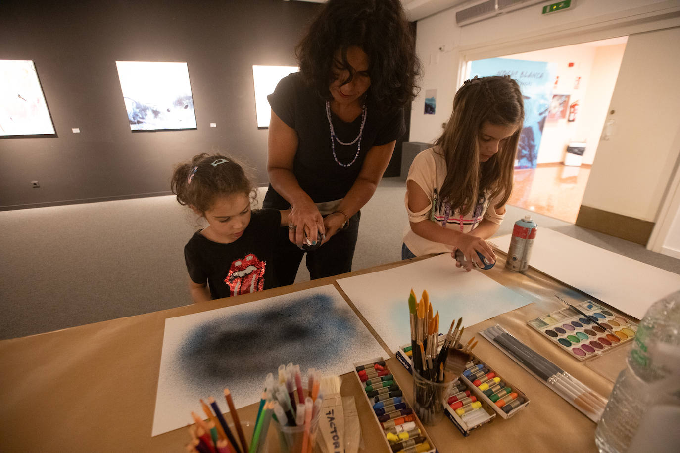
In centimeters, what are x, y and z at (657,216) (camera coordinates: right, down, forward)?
(268, -8, 262)

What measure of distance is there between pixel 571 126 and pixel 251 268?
7.13 metres

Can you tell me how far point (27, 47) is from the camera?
3.40 meters

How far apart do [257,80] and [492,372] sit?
460 centimetres

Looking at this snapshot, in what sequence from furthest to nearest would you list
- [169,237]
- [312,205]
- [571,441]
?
[169,237]
[312,205]
[571,441]

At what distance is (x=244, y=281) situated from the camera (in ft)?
3.35

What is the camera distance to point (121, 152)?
13.3 ft

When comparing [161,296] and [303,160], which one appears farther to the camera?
[161,296]

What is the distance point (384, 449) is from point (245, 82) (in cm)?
464

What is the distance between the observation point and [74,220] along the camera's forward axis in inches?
137

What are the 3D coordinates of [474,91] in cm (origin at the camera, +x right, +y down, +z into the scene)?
(41, -42, 95)

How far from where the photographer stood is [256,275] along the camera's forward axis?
3.43ft

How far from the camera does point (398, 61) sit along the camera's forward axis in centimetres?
89

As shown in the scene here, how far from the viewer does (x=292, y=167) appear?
1.18m

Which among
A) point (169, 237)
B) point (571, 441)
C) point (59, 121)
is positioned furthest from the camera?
point (59, 121)

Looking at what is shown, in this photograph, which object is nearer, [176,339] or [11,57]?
[176,339]

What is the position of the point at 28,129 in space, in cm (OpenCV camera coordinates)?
(-364, -113, 363)

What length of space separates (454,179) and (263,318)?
29.3 inches

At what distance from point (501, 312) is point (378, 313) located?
30 centimetres

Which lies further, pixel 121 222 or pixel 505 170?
pixel 121 222

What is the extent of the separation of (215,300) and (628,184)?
3590mm

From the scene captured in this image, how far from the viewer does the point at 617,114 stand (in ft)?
9.16

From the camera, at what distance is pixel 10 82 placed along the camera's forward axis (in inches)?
135
